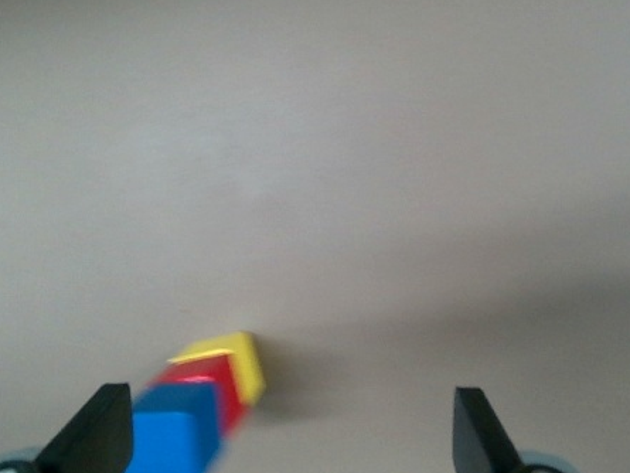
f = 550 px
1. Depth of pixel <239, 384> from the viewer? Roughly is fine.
42 cm
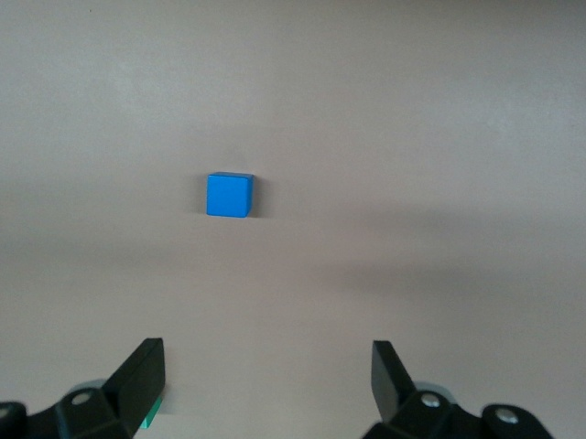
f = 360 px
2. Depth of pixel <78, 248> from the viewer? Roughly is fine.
49 cm
